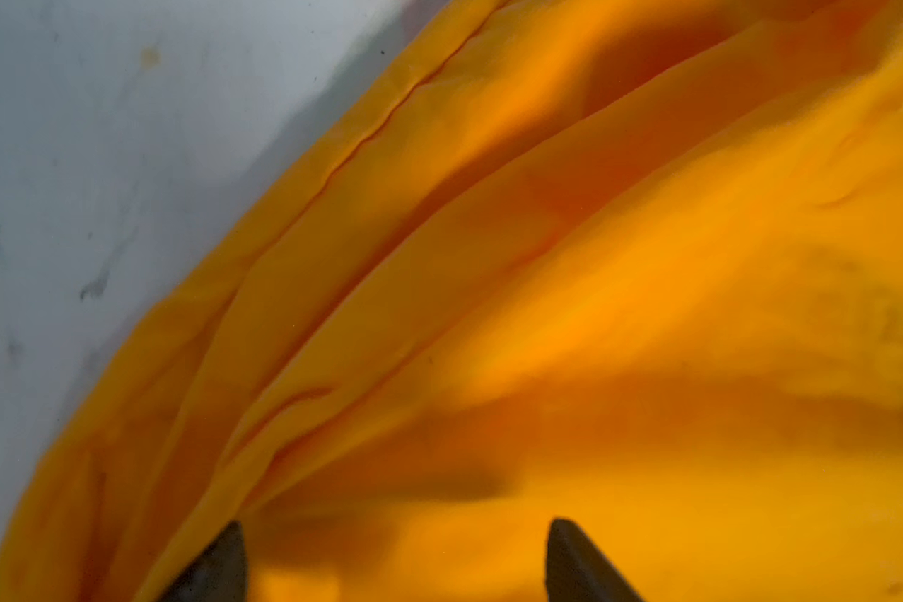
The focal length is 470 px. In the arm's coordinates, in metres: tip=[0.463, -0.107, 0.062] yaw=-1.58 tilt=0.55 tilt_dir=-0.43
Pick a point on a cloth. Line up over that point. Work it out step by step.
Cloth: at (667, 271)
Where the gripper would land: (358, 476)
Gap right in the picture ~ 0.086 m
Gap up in the picture ~ 0.051 m
Picture right, in the arm's axes = (cos(yaw), sin(yaw)) = (cos(-1.58), sin(-1.58)) = (-0.009, -1.000)
Picture up, in the arm's axes = (-sin(yaw), cos(yaw)) = (1.000, -0.009)
Move = gap right * picture right + gap up * picture up = 0.086 * (-0.009, -1.000) + 0.051 * (1.000, -0.009) = (0.050, -0.086) m
Goal = tip + move = (0.463, -0.107) + (0.050, -0.086) = (0.513, -0.193) m
Distance to move = sqrt(0.050**2 + (-0.086)**2) = 0.099 m
Lined up before the move (within 0.02 m)? 0.099 >= 0.02, so no
